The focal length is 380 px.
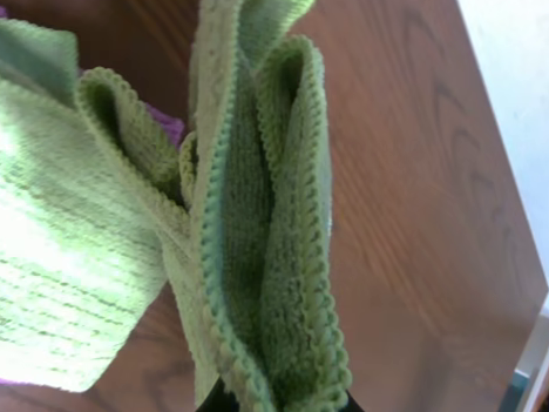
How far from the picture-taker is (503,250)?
789mm

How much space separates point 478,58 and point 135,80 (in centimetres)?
52.1

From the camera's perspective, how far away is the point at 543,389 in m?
1.224

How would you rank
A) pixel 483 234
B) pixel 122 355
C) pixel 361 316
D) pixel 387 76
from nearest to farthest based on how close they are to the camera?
pixel 122 355 < pixel 387 76 < pixel 361 316 < pixel 483 234

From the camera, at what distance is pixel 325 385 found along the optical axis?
70 millimetres

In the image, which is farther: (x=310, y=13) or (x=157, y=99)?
(x=310, y=13)

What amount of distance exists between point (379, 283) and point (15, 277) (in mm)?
444

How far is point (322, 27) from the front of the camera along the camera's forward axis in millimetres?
366

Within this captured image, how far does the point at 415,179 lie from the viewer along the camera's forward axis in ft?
1.718

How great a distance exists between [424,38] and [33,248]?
479 millimetres

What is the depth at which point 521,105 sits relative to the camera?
0.609 meters

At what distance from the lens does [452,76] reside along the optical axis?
20.91 inches

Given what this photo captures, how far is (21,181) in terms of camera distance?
6.22 inches

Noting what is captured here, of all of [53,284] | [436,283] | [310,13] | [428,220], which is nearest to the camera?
[53,284]

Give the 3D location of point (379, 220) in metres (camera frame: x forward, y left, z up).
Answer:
(0.492, -0.135, -0.018)

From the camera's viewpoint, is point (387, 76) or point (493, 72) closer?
point (387, 76)

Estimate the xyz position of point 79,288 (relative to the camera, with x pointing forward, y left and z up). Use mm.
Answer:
(183, 95, -40)

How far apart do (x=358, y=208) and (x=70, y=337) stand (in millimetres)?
345

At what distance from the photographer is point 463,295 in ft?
2.321

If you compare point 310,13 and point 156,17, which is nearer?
point 156,17

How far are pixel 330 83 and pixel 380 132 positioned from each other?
0.339 ft

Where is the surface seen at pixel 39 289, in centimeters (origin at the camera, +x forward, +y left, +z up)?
(17.5, 11.0, -3.9)

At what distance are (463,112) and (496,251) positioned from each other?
13.62 inches
